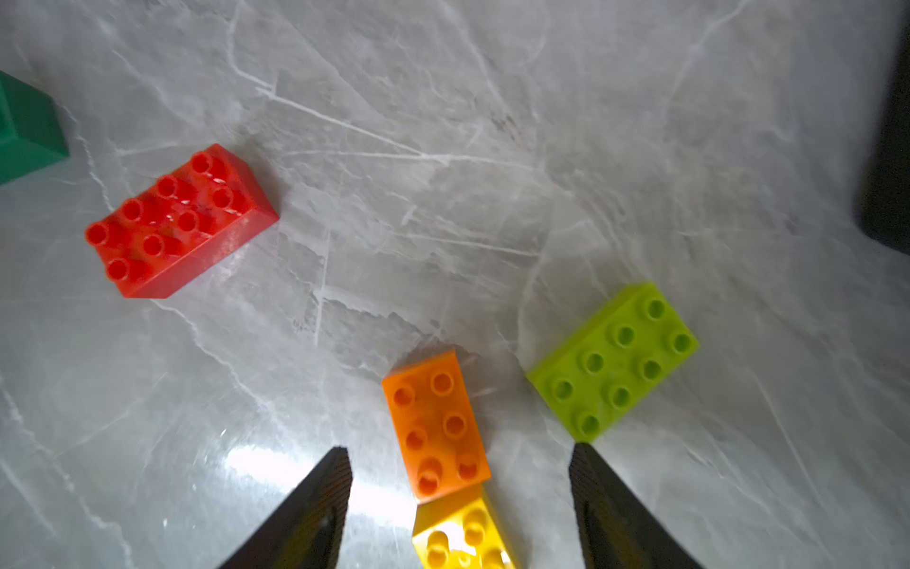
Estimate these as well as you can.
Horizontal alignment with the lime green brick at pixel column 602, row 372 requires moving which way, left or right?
right

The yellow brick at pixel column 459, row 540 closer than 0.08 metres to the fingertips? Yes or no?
yes

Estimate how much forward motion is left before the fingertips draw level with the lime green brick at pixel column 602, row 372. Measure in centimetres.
4 centimetres

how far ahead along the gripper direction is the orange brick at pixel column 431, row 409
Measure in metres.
0.03 metres

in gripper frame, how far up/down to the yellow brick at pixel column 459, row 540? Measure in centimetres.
6 centimetres down

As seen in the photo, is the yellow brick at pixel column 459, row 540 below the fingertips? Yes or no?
yes

